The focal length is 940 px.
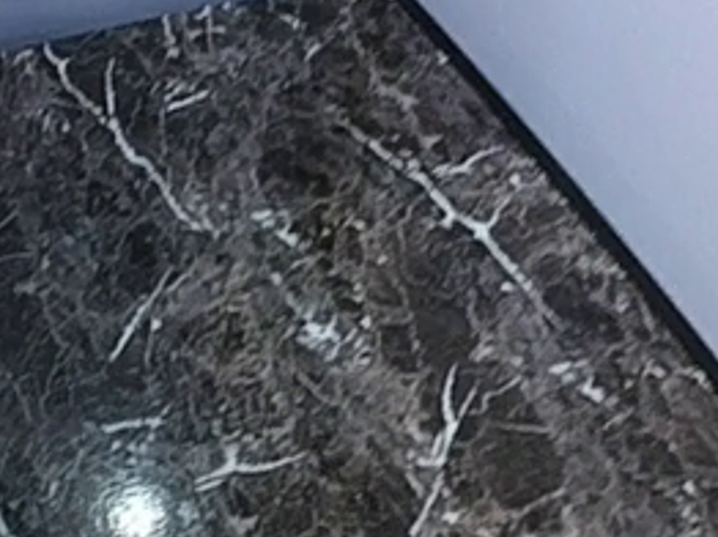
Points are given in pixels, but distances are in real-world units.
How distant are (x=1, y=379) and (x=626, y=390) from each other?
16.75 inches

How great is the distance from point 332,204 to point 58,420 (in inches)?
10.73

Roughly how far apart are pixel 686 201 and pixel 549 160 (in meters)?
0.165

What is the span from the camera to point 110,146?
74.3 centimetres

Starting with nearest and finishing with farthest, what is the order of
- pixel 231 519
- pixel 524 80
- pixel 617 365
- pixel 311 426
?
pixel 231 519 → pixel 311 426 → pixel 617 365 → pixel 524 80

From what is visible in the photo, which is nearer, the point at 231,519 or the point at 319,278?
the point at 231,519

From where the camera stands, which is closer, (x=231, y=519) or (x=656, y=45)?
(x=231, y=519)

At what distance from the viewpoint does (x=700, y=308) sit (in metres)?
0.690

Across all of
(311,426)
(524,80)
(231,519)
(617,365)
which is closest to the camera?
(231,519)

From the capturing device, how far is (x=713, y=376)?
0.663 metres

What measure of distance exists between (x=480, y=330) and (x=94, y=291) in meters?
0.275

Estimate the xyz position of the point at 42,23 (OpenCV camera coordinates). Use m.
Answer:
(-0.316, -0.243, 0.880)

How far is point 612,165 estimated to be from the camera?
746 mm

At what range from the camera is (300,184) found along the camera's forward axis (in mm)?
740

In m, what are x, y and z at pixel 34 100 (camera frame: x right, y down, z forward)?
(-0.281, -0.143, 0.771)

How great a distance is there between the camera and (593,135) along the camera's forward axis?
757 millimetres

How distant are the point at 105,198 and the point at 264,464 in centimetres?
25.8

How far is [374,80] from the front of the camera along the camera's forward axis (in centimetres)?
83.5

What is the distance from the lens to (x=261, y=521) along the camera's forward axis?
0.552 metres

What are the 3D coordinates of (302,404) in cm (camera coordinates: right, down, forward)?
(-3.6, 8.9, 61.0)

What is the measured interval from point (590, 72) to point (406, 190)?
0.581ft

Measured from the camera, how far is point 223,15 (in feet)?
2.891
